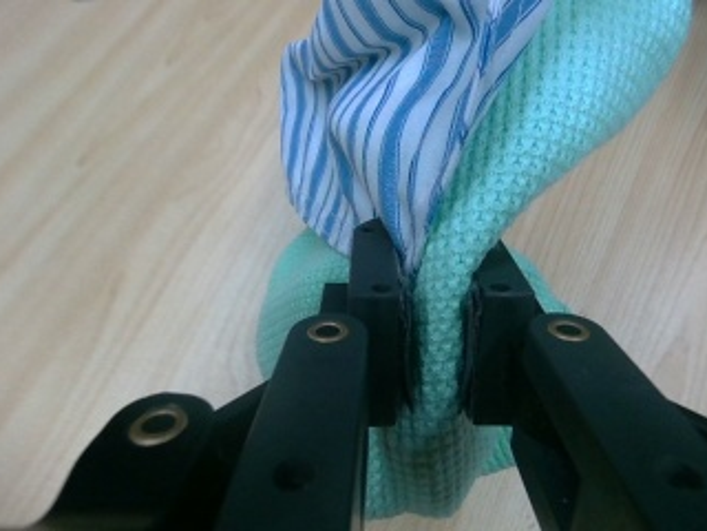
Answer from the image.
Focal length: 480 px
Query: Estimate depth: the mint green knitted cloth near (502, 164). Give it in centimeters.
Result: About 9.0 cm
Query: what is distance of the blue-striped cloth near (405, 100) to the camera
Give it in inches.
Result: About 3.8 in
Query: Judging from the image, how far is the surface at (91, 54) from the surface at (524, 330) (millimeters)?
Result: About 313 mm
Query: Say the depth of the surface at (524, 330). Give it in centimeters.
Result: About 8.2 cm
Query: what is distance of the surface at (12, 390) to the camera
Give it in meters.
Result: About 0.217 m
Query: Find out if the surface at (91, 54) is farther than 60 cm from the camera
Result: No
